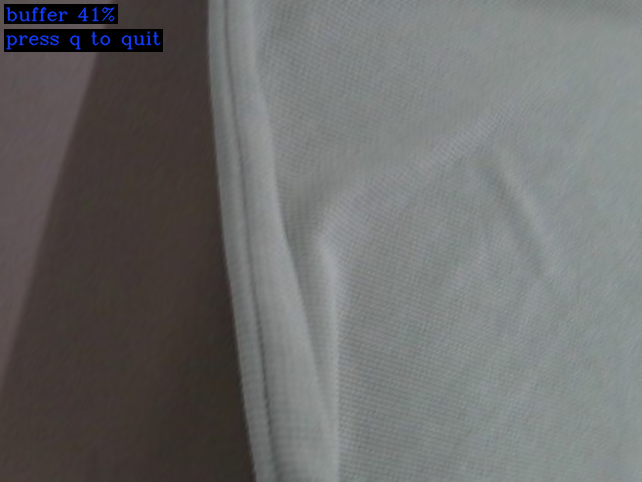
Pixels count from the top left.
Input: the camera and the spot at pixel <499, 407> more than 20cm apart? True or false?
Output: True
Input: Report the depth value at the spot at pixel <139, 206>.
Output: 21.9cm
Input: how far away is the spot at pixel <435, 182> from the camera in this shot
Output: 28.2cm
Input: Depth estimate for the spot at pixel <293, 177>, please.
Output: 24.8cm
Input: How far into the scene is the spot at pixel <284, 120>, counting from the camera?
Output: 24.9cm
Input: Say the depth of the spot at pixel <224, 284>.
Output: 23.1cm
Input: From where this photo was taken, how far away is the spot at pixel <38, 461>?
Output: 19.5cm
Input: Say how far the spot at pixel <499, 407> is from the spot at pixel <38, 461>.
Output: 18.1cm
